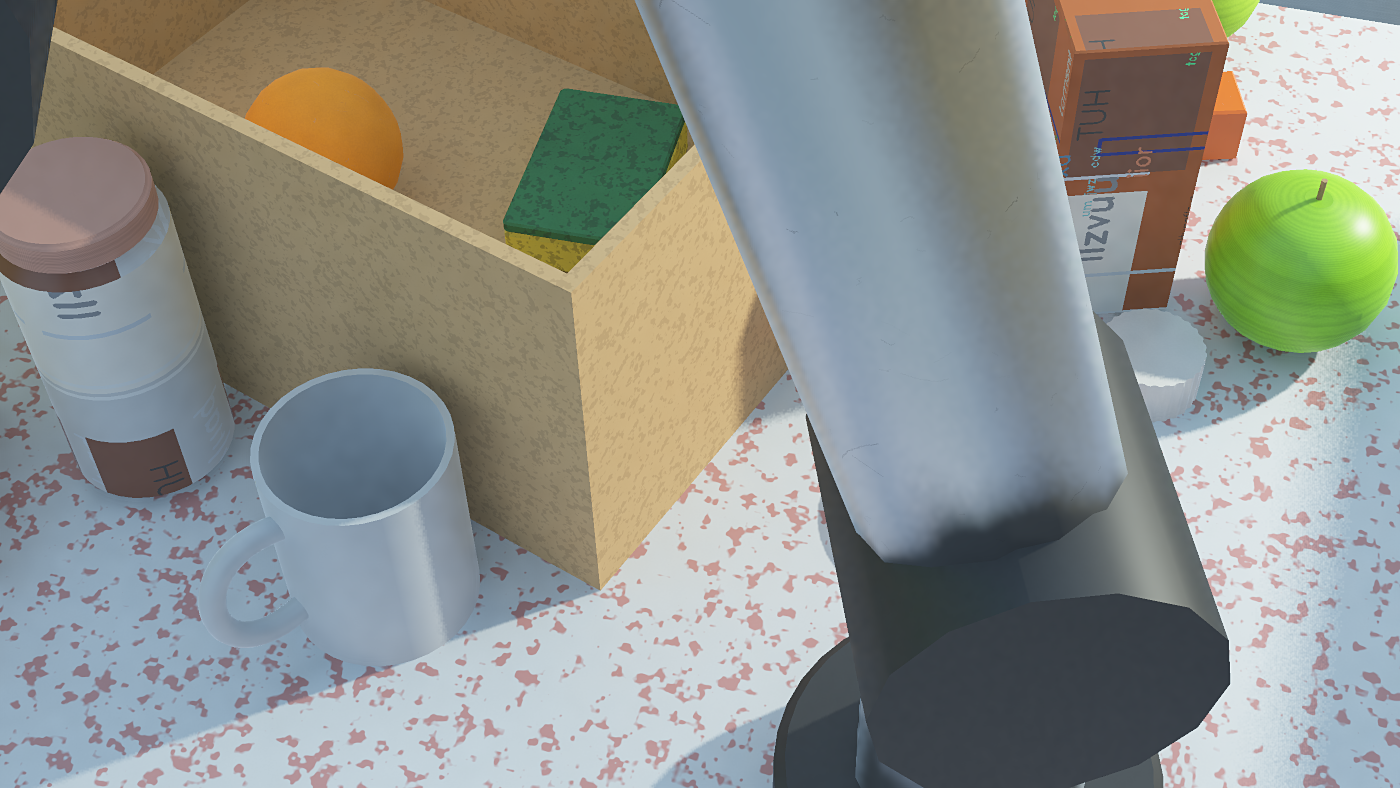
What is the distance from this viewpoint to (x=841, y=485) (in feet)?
1.73

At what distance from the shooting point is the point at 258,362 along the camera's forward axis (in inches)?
31.83

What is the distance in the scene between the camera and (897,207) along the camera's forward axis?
411mm

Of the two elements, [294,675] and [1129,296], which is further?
[1129,296]

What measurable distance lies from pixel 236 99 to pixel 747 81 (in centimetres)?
62.8

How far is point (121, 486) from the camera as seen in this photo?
788mm

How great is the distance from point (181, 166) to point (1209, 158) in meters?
0.48

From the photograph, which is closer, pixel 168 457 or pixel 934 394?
pixel 934 394

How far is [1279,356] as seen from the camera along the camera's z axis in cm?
84.1

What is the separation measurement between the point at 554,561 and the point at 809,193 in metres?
0.39

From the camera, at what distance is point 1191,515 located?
0.79 m

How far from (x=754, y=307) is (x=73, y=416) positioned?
0.27m

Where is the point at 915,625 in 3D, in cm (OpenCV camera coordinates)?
(5.8, 6.2, 51.7)

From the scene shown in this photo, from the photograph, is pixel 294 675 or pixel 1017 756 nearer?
pixel 1017 756

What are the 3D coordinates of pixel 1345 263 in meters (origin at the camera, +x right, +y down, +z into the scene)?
(0.264, -0.053, 0.789)

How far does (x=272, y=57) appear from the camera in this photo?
0.98m

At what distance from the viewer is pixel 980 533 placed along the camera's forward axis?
50.3 cm
